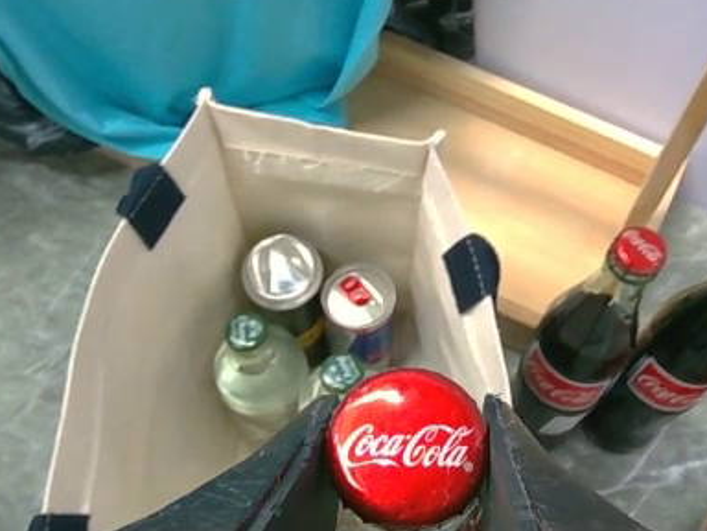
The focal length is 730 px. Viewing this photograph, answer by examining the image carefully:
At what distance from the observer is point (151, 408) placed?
44.4 centimetres

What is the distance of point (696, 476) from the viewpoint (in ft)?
1.864

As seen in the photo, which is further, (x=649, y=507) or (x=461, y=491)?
(x=649, y=507)

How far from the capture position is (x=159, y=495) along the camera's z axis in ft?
1.474

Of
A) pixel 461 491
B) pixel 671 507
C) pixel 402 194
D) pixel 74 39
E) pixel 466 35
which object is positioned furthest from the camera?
pixel 466 35

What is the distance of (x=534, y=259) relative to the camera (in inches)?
26.38

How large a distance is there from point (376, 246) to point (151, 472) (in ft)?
0.703

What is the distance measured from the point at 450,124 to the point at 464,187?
79mm

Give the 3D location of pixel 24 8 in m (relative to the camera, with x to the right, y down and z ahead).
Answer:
(-0.238, -0.187, 0.573)

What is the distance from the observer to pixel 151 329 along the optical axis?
1.434ft

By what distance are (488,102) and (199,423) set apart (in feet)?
1.397

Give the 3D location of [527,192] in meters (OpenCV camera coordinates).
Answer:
(0.172, -0.072, 0.708)

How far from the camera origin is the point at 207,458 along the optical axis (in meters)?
0.533

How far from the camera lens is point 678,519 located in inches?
21.70

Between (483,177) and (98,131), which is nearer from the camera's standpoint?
(98,131)

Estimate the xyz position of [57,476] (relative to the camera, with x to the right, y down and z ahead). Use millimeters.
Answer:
(-131, 95, 332)

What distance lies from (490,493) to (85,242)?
2.102ft

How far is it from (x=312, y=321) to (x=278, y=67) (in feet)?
0.848

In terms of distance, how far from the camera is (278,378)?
1.626 feet

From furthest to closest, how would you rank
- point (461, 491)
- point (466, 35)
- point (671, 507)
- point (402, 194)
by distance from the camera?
1. point (466, 35)
2. point (671, 507)
3. point (402, 194)
4. point (461, 491)

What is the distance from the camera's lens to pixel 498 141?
0.739m

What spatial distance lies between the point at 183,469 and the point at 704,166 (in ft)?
1.755

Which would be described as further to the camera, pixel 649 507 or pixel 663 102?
pixel 663 102
